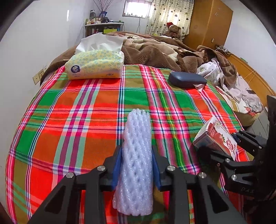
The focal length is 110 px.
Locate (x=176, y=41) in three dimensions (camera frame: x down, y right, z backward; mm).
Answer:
(-1042, 527, -1035)

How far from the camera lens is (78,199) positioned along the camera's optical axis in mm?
49

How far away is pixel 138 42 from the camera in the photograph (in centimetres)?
62.0

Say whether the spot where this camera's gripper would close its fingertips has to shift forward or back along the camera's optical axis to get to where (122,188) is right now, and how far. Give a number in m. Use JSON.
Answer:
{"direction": "back", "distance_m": 0.059}

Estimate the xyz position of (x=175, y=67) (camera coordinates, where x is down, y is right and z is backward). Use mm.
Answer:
(-235, 169, -405)

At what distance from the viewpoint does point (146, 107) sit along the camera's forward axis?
0.586 feet

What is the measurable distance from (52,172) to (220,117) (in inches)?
13.38

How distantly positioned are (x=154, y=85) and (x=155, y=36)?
1358mm

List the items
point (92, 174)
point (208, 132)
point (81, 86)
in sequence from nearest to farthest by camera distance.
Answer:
point (92, 174) < point (208, 132) < point (81, 86)

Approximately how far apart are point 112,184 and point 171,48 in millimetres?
803

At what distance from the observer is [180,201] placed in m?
0.044

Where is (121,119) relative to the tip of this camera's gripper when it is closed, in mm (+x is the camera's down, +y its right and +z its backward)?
(-36, -23, -25)

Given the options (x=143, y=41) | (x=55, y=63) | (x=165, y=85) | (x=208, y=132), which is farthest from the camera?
(x=143, y=41)

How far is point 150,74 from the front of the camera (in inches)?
10.19

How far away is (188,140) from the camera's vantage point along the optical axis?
0.149 m

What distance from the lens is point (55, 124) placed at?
0.131 metres

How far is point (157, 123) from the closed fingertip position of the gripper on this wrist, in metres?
0.055

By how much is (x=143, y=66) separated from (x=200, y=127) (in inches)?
9.05

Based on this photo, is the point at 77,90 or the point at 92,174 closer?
the point at 92,174

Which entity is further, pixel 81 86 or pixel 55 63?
pixel 55 63

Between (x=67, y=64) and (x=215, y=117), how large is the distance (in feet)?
1.011

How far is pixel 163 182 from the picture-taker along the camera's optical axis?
0.064m

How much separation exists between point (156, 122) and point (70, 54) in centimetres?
42.4

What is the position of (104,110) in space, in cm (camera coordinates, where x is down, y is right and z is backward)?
(-1.5, -5.1, -16.2)

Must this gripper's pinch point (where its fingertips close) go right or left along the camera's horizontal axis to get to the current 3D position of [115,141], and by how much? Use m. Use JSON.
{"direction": "left", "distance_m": 0.027}

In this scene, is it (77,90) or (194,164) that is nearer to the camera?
(194,164)

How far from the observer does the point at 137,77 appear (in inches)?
9.49
